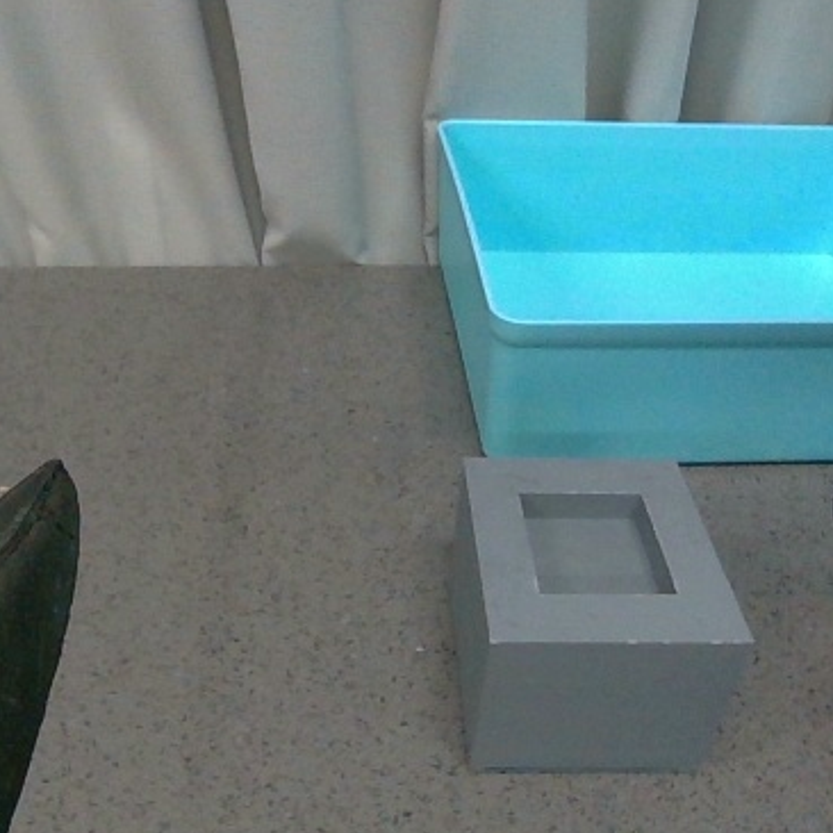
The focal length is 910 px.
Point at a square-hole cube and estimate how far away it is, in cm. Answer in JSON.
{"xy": [601, 642], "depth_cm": 30.5}
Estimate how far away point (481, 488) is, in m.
0.364
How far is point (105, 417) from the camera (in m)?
0.512
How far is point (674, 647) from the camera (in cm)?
30.6
